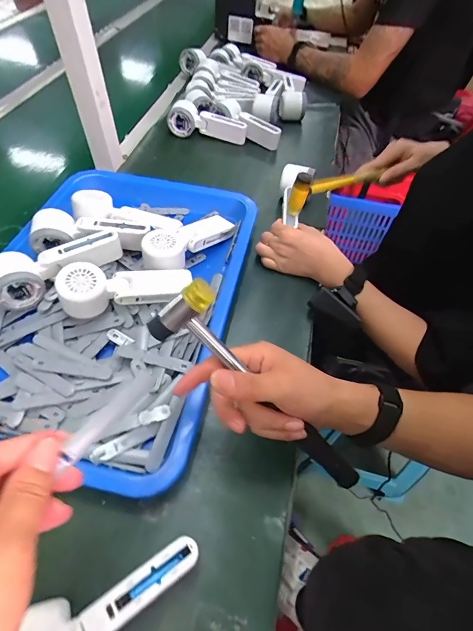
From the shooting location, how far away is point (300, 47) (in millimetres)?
995

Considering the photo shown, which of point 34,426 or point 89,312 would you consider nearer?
point 34,426

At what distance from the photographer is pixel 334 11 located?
125.0cm

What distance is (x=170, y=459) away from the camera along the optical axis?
14.15 inches

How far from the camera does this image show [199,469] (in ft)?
1.248

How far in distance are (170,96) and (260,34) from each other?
0.351 metres

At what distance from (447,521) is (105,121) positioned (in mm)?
1317

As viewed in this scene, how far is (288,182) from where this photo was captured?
62.6 centimetres

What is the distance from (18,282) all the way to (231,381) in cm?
32.0

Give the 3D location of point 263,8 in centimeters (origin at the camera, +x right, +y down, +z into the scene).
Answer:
(8.3, -94.5, 110.0)

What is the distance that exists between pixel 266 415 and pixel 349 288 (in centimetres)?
24.8

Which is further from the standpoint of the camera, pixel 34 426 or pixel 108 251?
pixel 108 251

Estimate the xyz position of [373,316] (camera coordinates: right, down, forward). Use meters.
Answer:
(0.187, 0.002, 0.487)

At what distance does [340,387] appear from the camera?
32.9cm

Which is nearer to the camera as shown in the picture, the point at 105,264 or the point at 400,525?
the point at 105,264

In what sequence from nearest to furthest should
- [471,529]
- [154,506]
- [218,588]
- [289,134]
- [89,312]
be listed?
[218,588] → [154,506] → [89,312] → [289,134] → [471,529]

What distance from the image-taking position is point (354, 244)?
56.68 inches

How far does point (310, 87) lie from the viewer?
93.8 cm

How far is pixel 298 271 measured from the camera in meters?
0.530

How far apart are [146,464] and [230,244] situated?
1.110ft

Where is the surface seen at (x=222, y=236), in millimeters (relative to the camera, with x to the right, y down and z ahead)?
(-23, -126, 568)

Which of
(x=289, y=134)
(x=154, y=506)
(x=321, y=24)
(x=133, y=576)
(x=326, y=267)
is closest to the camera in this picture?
(x=133, y=576)

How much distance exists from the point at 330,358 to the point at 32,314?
0.381 metres
